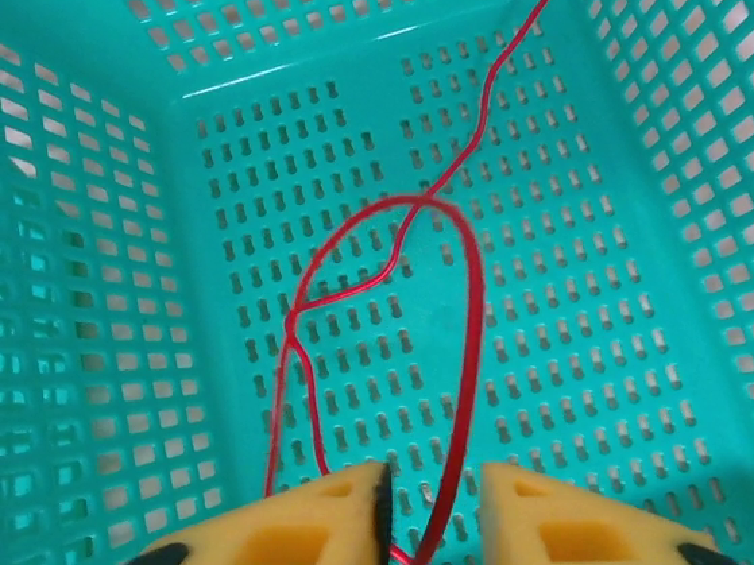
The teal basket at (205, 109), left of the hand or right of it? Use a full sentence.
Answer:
The side of the gripper that the teal basket at (205, 109) is on is the left.
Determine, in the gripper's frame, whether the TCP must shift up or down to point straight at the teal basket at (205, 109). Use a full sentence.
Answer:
In gripper coordinates, pointing straight at the teal basket at (205, 109) requires the gripper to move up.
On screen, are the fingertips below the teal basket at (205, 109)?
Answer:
Yes.
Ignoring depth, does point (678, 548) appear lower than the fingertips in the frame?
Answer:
Yes.
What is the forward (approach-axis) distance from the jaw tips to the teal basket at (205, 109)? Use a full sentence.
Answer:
Counting only the direction the gripper points, the teal basket at (205, 109) is ahead of the jaw tips by 0.186 m.
